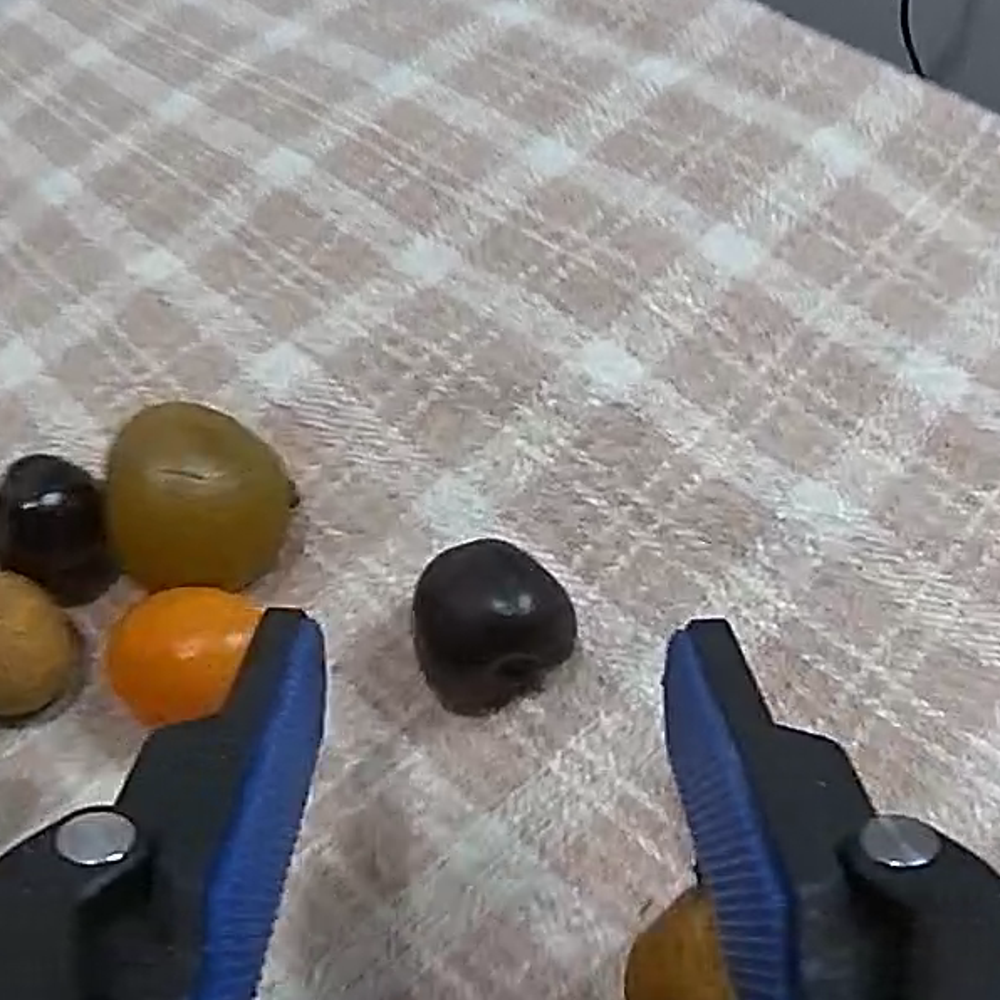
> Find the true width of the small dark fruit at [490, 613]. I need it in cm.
Roughly 2.4 cm
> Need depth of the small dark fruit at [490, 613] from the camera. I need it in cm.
Roughly 14.6 cm
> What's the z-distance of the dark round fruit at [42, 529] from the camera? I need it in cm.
Roughly 16.8 cm
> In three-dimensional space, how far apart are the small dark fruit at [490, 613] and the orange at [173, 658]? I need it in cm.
Roughly 4.9 cm
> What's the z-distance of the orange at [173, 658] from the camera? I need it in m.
Roughly 0.149 m
